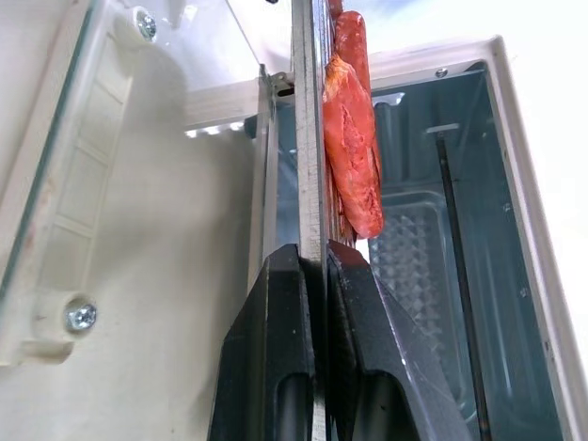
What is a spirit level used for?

It is used to check whether a surface is level or upright.

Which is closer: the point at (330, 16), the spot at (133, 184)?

point at (330, 16)

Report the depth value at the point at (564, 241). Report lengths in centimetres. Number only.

19.2

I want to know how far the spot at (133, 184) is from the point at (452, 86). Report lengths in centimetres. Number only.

22.1

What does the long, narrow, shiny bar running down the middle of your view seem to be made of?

Metal

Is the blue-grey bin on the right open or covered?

Open

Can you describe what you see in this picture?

Black gripper fingers are next to a long metal bar with reddish-orange pieces beside it, above a pale panel with screws and a blue-grey bin.

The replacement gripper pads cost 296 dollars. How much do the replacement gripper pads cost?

296 dollars

